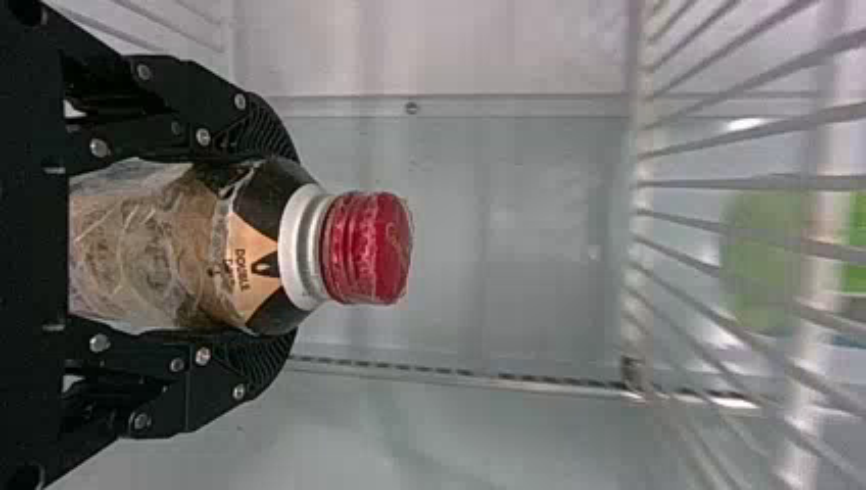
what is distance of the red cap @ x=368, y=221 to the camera It's 146 millimetres away.
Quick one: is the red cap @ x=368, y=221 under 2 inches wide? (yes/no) Yes
